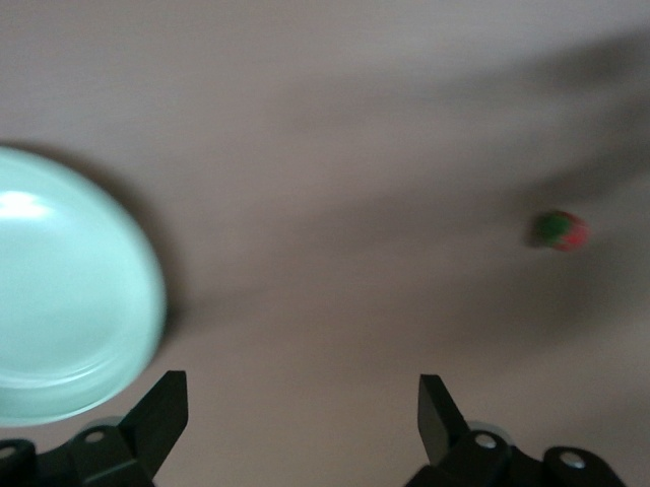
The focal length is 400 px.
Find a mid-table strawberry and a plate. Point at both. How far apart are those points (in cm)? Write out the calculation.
Mid-table strawberry: pixel (562, 230), depth ≈ 31.8 cm
Plate: pixel (61, 304), depth ≈ 28.3 cm
Gap in the image plane ≈ 38.7 cm
Depth gap = 31.8 - 28.3 = 3.5 cm
Distance = √(gap in the image plane² + depth gap²) = √(38.7² + 3.5²) = 38.9 cm
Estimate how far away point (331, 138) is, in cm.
28.0
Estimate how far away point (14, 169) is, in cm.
24.8
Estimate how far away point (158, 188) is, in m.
0.272
